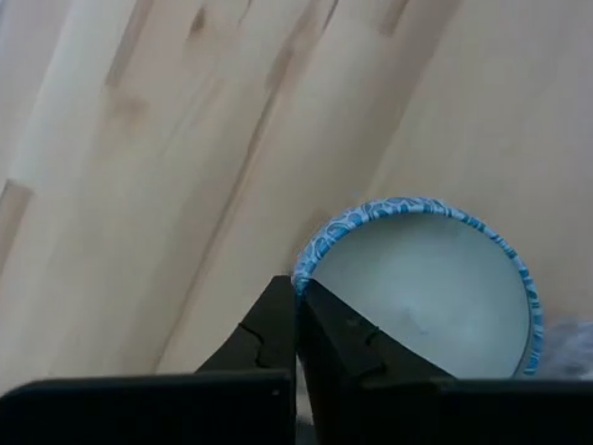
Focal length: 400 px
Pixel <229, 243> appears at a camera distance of 0.311 m.
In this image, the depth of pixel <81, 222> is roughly 0.303 m.
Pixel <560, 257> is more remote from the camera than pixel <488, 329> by 0.200 m.
